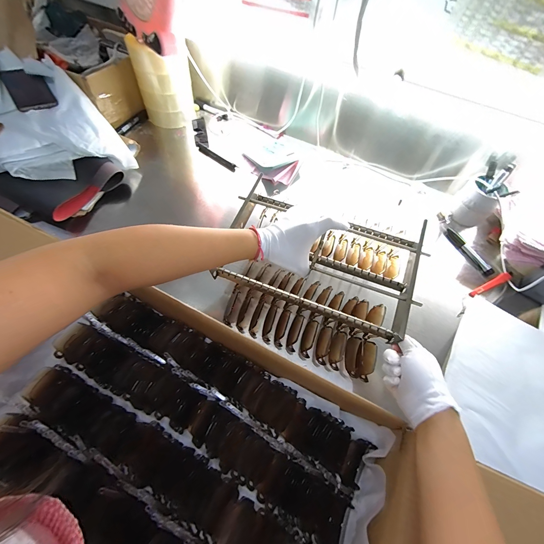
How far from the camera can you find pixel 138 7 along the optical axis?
0.531 metres

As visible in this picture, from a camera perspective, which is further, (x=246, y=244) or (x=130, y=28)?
(x=130, y=28)

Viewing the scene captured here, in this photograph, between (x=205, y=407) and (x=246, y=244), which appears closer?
(x=246, y=244)

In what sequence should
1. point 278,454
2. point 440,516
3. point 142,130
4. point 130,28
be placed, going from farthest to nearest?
point 142,130, point 130,28, point 278,454, point 440,516

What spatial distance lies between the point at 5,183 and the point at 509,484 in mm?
916

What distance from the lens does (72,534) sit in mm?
195

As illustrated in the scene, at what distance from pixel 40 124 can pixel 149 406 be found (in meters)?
0.606

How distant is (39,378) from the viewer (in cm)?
43.2

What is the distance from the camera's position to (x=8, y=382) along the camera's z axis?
1.311ft

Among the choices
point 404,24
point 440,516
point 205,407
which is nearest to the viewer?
point 440,516

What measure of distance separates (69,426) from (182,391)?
0.585 feet

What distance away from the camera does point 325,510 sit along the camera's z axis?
1.156ft

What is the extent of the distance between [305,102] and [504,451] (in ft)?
2.825

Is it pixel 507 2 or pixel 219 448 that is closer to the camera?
pixel 219 448

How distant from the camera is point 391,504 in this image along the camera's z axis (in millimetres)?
312

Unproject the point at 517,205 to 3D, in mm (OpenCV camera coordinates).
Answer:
(541, -147, 569)

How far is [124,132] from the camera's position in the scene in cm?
71.3

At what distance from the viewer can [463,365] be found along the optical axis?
1.506ft

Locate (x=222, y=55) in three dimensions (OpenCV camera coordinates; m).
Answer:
(-0.147, -0.648, 0.770)

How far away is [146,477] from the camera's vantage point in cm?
37.4

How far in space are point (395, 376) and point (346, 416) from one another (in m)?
0.124

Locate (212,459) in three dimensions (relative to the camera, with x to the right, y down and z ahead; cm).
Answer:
(-9.1, 28.4, 39.0)

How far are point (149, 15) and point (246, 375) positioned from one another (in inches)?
30.22
